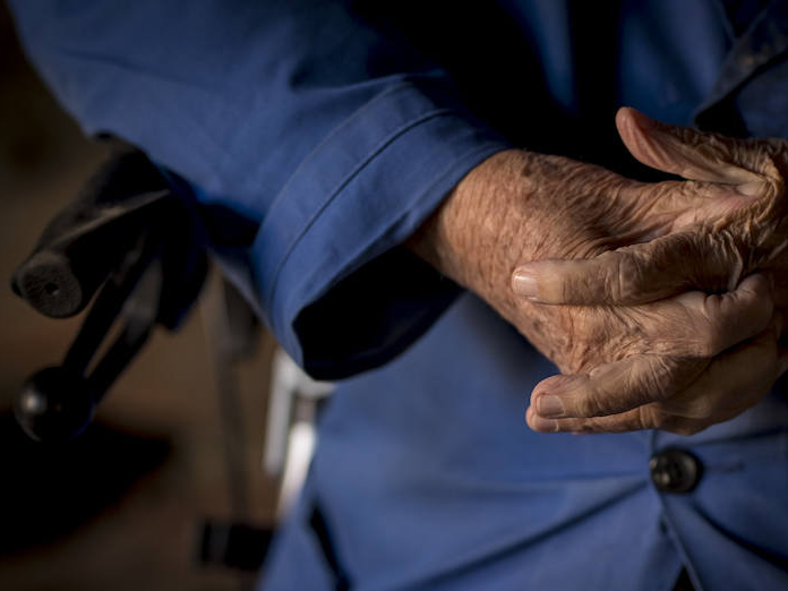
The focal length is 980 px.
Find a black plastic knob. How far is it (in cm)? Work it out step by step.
Location: (54, 404)
Endpoints: (17, 420), (91, 390)
Size in pixels = √((91 − 17)² + (420 − 390)²) = 80 px
Real size ≈ 3.5 cm
Distance from the camera = focal length × real size ÷ size in pixels = 980 × 3.5 ÷ 80 = 42.9 cm
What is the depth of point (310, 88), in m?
0.482
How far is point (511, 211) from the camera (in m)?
0.445
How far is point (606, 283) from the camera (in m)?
0.404
